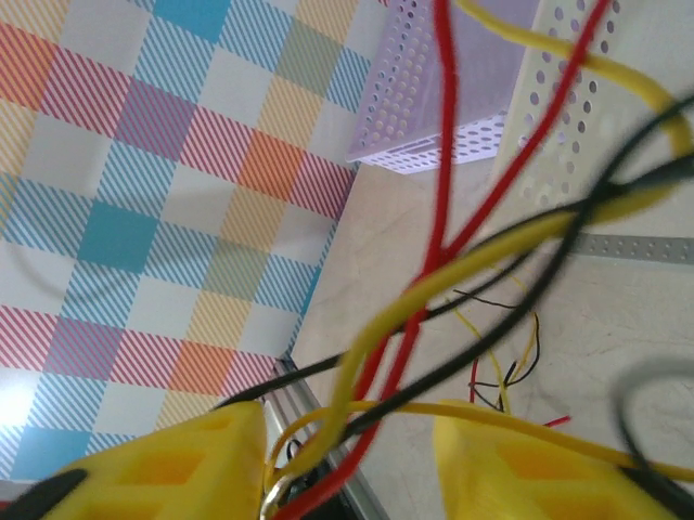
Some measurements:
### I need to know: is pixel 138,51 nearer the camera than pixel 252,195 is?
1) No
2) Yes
2

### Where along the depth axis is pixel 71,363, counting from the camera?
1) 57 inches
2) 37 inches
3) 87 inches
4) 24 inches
4

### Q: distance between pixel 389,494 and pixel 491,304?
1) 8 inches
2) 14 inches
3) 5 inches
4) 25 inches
1

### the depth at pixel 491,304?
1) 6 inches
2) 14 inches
2

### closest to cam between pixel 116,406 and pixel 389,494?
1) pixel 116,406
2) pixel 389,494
2

